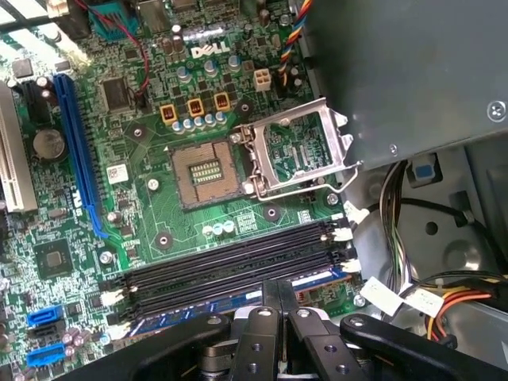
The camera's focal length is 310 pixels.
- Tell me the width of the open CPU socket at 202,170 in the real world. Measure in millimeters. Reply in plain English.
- The open CPU socket at 202,170 is approximately 41 millimeters in width.
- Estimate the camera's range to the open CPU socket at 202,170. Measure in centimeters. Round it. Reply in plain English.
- Along the camera's viewing axis, the open CPU socket at 202,170 is 21 centimeters out.
